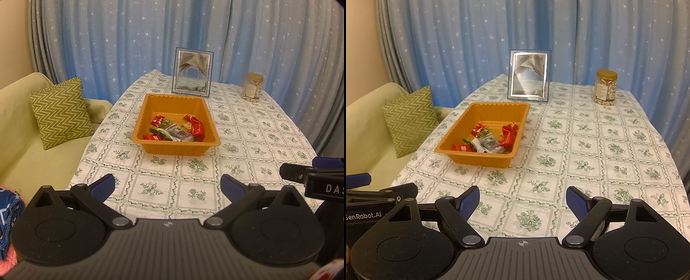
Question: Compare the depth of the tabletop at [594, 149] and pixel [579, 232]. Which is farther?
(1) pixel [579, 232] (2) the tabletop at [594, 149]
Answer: 2

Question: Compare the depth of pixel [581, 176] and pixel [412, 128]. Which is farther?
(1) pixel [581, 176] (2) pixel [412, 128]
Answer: 2

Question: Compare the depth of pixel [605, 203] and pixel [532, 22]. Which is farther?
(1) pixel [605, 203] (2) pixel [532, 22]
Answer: 2

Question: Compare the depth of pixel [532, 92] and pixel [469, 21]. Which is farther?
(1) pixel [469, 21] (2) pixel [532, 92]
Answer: 1

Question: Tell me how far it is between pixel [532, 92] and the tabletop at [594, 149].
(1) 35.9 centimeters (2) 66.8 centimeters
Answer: 1

